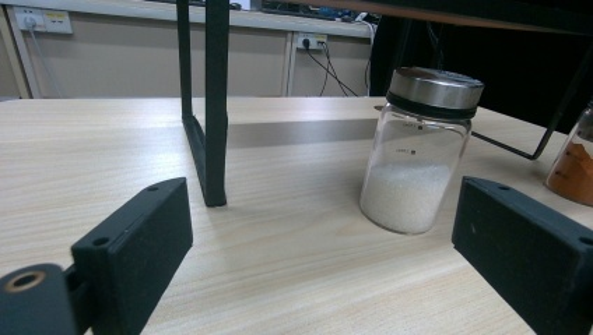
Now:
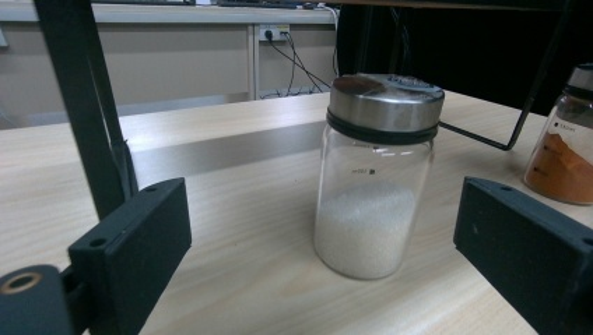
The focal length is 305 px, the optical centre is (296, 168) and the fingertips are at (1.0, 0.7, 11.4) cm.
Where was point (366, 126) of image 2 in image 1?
[420, 102]
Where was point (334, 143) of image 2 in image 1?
[389, 117]
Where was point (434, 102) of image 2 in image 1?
[475, 88]
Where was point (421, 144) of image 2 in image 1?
[462, 120]
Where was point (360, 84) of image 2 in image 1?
[417, 72]
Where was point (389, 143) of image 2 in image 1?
[437, 116]
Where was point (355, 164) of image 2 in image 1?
[405, 134]
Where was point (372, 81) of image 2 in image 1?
[426, 72]
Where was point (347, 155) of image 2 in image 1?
[399, 127]
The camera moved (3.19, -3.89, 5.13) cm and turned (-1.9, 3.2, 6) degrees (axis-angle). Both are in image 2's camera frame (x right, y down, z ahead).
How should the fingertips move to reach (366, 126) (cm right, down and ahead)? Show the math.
Match in image 1: (420, 102)
Lens distortion: small
With the camera's turn undone = (420, 102) rotated by (1.9, -3.2, -6) degrees = (394, 81)
Shift in y = 81 - 126 = -45 px
Pixels from centre = 81 - 168 = -87 px
Depth = (focal length × move down - pixels from centre × move ahead) / shift = (305 × (-3.89) - (-87) × 5.13) / (-45) = (-1186.45 - (-446.31)) / (-45) = -740.14 / (-45) = 16.4 cm
Right of the camera = (x - centre x) × depth / focal length = (366 - 296) × 16.4 / 305 = 3.8 cm
Down from the camera = (y - centre y) × depth / focal length = (126 - 168) × 16.4 / 305 = -2.3 cm
From the fingertips = (right, down, depth) - fingertips = (3.8, -2.3, 16.4) - (1.0, 0.7, 11.4) = (2.8, -3.0, 5.0) cm
Between the fingers? no
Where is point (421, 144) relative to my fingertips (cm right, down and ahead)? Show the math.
Match in image 1: (462, 120)
Lens distortion: small
With the camera's turn undone = (462, 120) rotated by (1.9, -3.2, -6) degrees = (435, 95)
Shift in y = 95 - 144 = -49 px
Pixels from centre = 95 - 168 = -73 px
Depth = (focal length × move down - pixels from centre × move ahead) / shift = (305 × (-3.89) - (-73) × 5.13) / (-49) = (-1186.45 - (-374.49)) / (-49) = -811.96 / (-49) = 16.6 cm
Right of the camera = (x - centre x) × depth / focal length = (421 - 296) × 16.6 / 305 = 6.8 cm
Down from the camera = (y - centre y) × depth / focal length = (144 - 168) × 16.6 / 305 = -1.3 cm
From the fingertips = (right, down, depth) - fingertips = (6.8, -1.3, 16.6) - (1.0, 0.7, 11.4) = (5.8, -2.0, 5.2) cm
Between the fingers? no
